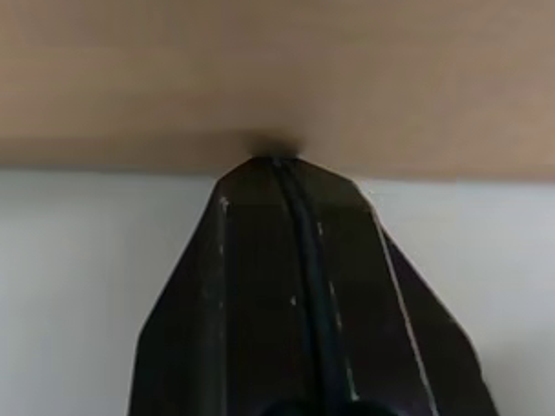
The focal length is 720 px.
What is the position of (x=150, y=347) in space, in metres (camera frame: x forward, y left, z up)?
(0.062, 0.011, -0.012)

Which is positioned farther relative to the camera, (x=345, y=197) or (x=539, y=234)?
(x=539, y=234)

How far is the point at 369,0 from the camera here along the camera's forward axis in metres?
0.06

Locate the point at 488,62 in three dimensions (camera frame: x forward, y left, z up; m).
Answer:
(0.073, -0.021, 0.015)

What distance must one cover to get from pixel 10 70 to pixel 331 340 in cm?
4.1

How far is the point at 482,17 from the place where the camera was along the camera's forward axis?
6.6 centimetres

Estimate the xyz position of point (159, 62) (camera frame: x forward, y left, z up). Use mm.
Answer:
(70, 12, 14)

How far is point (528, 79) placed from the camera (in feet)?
0.25

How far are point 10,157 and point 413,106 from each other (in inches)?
1.97

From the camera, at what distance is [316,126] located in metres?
0.09

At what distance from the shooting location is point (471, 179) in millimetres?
104

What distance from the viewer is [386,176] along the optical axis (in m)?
0.10

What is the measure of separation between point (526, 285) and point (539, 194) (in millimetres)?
13

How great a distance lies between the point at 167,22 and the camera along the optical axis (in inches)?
2.52

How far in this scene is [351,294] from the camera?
0.217 feet

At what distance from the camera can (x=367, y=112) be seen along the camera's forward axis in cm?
8.3

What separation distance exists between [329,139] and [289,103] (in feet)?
0.04

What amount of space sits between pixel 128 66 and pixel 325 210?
25mm

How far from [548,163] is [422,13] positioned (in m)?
0.04
